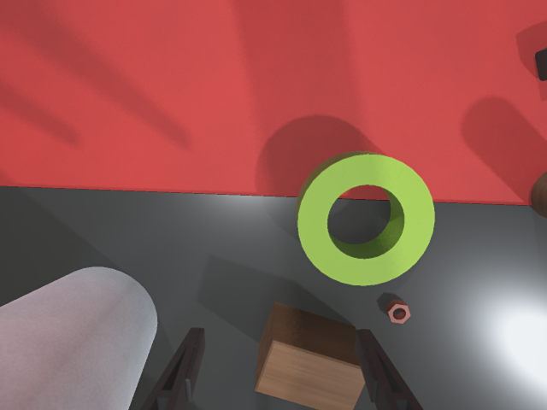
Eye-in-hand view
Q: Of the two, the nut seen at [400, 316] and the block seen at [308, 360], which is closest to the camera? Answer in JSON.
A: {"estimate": "block"}
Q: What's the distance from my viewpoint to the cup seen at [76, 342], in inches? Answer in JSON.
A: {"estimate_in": 4.6}
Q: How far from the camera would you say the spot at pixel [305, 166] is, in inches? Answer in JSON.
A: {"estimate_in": 6.5}
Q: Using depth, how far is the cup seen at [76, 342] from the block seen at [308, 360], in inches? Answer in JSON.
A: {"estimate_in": 3.4}
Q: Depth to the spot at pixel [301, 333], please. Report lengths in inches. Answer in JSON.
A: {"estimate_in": 6.2}
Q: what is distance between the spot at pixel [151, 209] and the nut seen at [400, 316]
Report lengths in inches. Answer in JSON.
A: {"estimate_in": 5.1}
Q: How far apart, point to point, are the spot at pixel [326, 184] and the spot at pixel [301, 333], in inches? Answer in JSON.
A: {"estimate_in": 2.6}
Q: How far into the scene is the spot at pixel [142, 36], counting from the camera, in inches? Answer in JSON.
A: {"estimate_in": 6.1}
